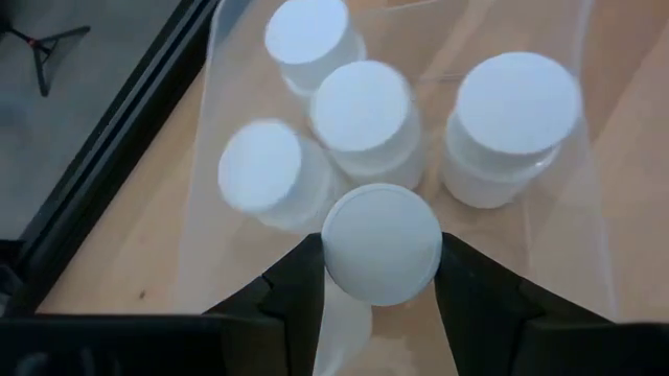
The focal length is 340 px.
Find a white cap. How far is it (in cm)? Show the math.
Location: (382, 231)
Edge pixels: (382, 184), (382, 305)
Apparent size = 305 - 184 = 121 px
Real size ≈ 3.6 cm
Distance from the camera = focal length · real size / apparent size = 340 · 3.6 / 121 = 10.1 cm
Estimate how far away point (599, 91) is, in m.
0.169
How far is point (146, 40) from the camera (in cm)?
152.1
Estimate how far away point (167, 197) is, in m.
0.223
